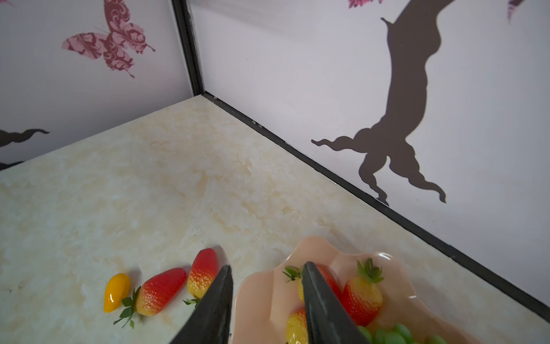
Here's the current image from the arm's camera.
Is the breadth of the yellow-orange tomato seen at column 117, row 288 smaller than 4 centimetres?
yes
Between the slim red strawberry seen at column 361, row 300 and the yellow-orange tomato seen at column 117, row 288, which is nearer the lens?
the slim red strawberry
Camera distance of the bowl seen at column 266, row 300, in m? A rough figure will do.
0.22 metres
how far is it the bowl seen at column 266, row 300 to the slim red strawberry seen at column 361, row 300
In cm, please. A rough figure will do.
11 centimetres
